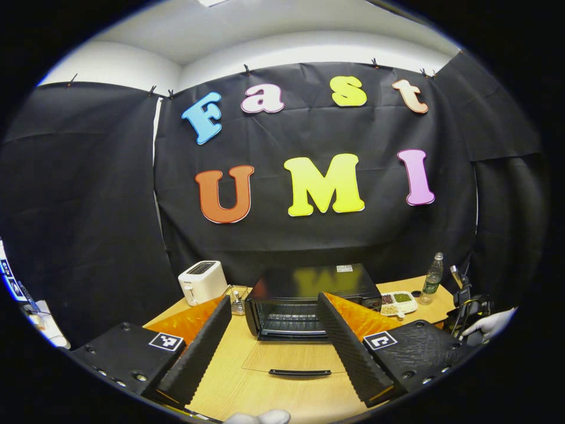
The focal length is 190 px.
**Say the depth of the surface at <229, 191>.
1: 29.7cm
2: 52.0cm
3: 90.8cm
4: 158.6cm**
3

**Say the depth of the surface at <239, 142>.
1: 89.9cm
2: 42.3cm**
1

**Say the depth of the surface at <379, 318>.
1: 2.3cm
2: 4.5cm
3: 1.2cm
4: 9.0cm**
4

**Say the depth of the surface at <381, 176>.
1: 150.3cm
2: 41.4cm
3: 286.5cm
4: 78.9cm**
4

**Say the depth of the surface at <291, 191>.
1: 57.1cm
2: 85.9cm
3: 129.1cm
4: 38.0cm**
2

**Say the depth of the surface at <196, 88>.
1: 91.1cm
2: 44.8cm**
1

